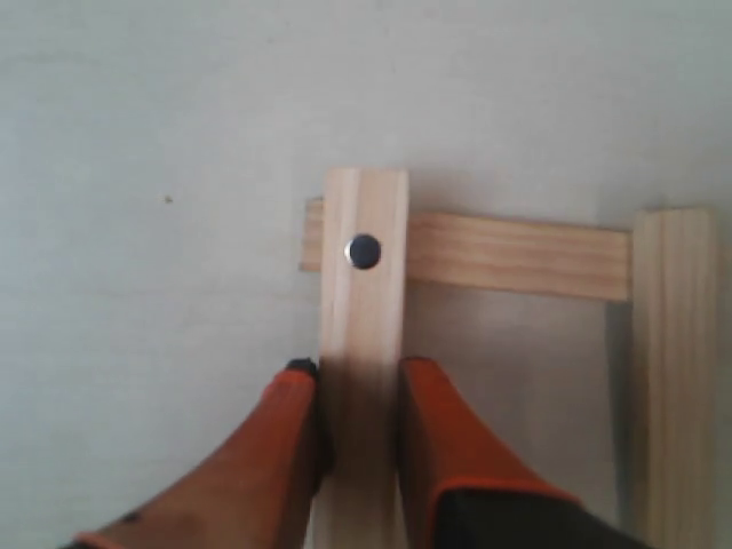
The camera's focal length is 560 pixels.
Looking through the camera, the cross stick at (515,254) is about 0.139m away.
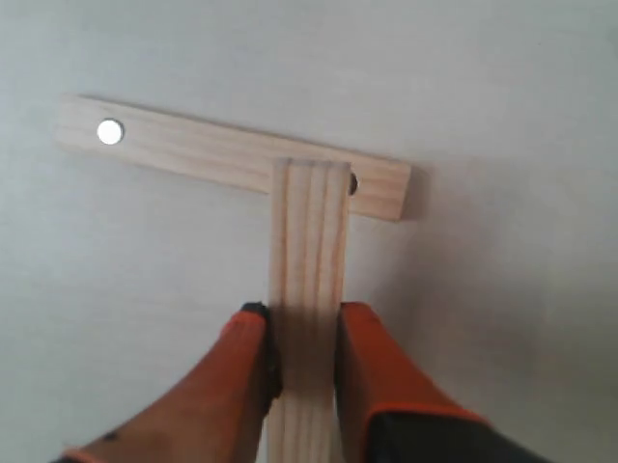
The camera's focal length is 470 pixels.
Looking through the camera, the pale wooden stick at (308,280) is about 0.103m away.
